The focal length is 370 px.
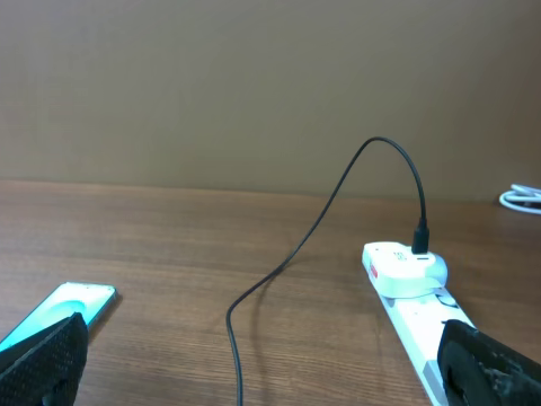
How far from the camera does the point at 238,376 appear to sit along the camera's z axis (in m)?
0.303

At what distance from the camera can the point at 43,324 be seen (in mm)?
341

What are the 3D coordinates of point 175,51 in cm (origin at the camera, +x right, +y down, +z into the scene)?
(-14.9, -23.7, 56.7)

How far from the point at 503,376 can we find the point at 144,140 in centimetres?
64.1

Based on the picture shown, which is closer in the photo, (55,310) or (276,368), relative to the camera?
(276,368)

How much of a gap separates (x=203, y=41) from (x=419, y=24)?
318 mm

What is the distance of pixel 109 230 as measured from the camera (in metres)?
0.520

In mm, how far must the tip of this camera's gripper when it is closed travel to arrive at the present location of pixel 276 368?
242

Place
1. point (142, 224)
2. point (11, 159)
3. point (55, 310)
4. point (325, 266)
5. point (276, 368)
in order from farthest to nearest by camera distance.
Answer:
point (11, 159) → point (142, 224) → point (325, 266) → point (55, 310) → point (276, 368)

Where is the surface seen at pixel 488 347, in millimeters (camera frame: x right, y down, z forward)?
(46, 30, 77)

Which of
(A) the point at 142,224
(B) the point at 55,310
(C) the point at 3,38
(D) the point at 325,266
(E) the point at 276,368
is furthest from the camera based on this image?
(C) the point at 3,38

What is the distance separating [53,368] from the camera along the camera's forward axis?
0.259 feet

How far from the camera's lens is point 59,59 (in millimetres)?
589

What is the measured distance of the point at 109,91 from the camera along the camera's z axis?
605 mm

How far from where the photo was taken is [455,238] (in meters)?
0.513

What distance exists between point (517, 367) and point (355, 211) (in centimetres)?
52.7

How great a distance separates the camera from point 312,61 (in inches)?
21.84

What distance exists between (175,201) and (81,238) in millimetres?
162

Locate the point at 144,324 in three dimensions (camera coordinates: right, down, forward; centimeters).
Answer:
(-12.3, 11.8, 35.4)

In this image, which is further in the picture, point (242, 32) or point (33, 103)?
point (33, 103)

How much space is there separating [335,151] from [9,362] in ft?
1.904

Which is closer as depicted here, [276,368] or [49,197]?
[276,368]

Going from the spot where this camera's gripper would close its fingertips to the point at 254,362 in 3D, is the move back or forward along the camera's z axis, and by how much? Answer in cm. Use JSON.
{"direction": "forward", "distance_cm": 22.1}

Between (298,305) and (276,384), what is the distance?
98 mm

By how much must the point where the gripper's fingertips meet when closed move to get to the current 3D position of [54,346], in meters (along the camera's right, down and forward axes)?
(-0.046, -0.003, -0.016)

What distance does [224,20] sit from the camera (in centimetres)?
54.1

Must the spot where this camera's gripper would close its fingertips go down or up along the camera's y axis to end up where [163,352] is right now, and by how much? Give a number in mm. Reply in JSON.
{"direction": "down", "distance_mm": 99}
